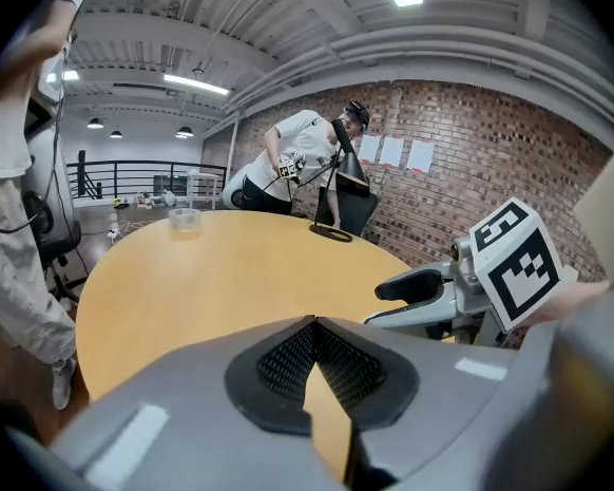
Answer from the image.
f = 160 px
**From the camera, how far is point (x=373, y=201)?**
4.0 feet

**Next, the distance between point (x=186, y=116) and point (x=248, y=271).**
21.0 feet

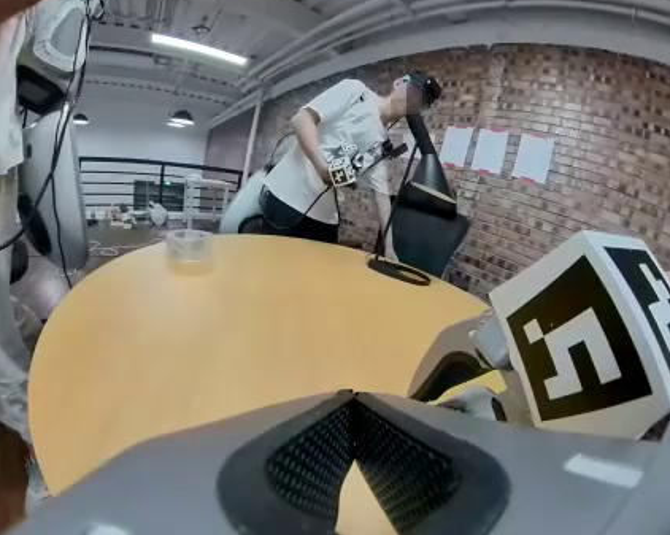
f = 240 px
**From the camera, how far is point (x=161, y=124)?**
13.3 feet

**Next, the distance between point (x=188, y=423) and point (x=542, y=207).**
5.7 feet

